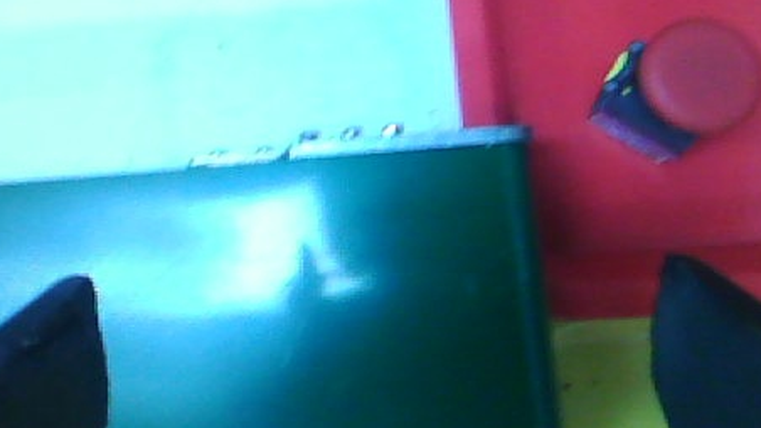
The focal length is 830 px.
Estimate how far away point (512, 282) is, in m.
0.261
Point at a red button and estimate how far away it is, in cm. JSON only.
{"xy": [701, 69], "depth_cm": 26.1}
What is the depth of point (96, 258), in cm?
25.9
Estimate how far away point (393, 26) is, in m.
0.348
